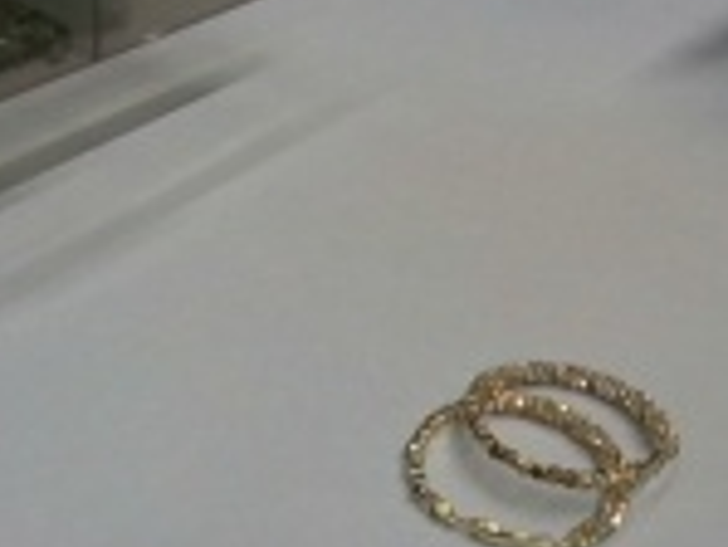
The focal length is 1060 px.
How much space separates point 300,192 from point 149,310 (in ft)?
0.218

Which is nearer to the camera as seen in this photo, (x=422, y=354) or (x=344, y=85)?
(x=422, y=354)

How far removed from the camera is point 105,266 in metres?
0.258

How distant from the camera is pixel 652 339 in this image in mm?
253

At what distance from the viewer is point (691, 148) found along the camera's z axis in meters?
0.339

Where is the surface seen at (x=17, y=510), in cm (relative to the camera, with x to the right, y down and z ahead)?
(-6.3, 4.3, 19.1)

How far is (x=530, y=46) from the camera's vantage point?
39.8cm

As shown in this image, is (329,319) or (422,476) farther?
(329,319)

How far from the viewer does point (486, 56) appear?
0.386 meters

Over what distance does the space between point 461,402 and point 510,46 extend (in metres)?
0.206

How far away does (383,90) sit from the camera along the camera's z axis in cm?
35.4

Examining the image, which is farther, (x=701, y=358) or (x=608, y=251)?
(x=608, y=251)

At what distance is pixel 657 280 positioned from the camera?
0.275 meters

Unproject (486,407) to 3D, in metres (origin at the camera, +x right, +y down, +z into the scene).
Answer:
(0.026, 0.029, 0.225)

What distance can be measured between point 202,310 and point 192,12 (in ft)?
0.317

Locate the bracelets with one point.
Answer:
[539,451]

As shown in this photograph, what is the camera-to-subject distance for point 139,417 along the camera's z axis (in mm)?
214

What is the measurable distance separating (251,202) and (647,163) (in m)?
0.124
